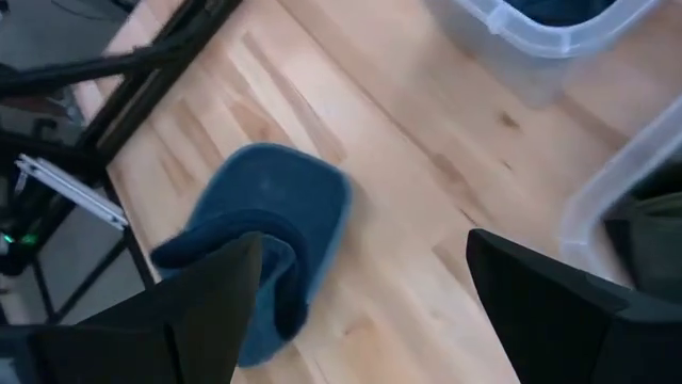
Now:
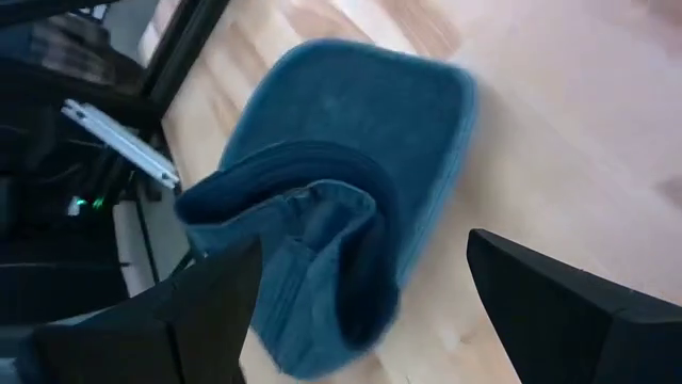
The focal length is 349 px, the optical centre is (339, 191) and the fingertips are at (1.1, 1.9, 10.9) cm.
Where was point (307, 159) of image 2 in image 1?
[252, 221]
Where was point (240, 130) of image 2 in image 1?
[203, 202]
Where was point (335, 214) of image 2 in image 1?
[268, 258]
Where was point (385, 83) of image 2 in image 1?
[302, 178]
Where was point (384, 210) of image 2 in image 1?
[301, 260]
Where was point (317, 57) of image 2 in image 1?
[257, 154]
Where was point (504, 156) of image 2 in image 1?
[367, 230]
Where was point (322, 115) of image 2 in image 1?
[261, 193]
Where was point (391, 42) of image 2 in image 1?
[305, 146]
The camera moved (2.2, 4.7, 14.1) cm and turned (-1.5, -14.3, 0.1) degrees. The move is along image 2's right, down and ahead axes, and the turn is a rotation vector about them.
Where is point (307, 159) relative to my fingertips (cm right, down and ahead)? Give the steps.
Match in image 1: (252, 221)
Lens distortion: small
With the camera's turn undone = (252, 221) rotated by (1.5, 14.3, -0.1) degrees = (341, 211)
Parallax in y = 211 − 159 = 52 px
Pixels from centre = 211 − 191 = 20 px
Depth = (focal length × move down − pixels from centre × move ahead) / parallax = (349 × 4.7 − 20 × 14.1) / 52 = (1640.3 − 282) / 52 = 1358.3 / 52 = 26.1 cm
Right of the camera = (x − centre x) × depth / focal length = (307 − 339) × 26.1 / 349 = -2.4 cm
Down from the camera = (y − centre y) × depth / focal length = (159 − 191) × 26.1 / 349 = -2.4 cm
From the fingertips = (right, down, depth) − fingertips = (-2.4, -2.4, 26.1) − (1.1, 1.9, 10.9) = (-3.5, -4.3, 15.2) cm
Between the fingers? no
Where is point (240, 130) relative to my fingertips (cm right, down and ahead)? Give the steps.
Match in image 1: (203, 202)
Lens distortion: small
With the camera's turn undone = (203, 202) rotated by (1.5, 14.3, -0.1) degrees = (296, 193)
Parallax in y = 193 − 130 = 63 px
Pixels from centre = 193 − 191 = 2 px
Depth = (focal length × move down − pixels from centre × move ahead) / parallax = (349 × 4.7 − 2 × 14.1) / 63 = (1640.3 − 28.2) / 63 = 1612.1 / 63 = 25.6 cm
Right of the camera = (x − centre x) × depth / focal length = (240 − 339) × 25.6 / 349 = -7.3 cm
Down from the camera = (y − centre y) × depth / focal length = (130 − 191) × 25.6 / 349 = -4.5 cm
From the fingertips = (right, down, depth) − fingertips = (-7.3, -4.5, 25.6) − (1.1, 1.9, 10.9) = (-8.4, -6.4, 14.7) cm
Between the fingers? no
